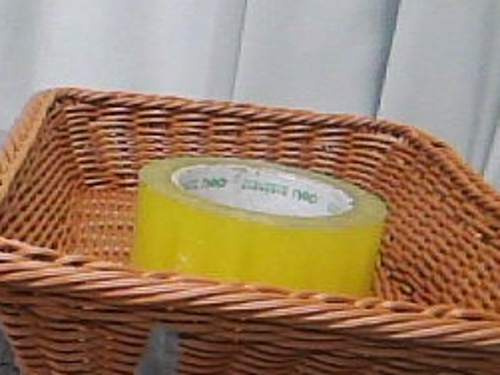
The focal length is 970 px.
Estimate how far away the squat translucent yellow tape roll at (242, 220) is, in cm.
41.2
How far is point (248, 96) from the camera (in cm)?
77.3
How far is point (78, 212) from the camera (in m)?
0.553
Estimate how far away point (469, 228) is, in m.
0.468
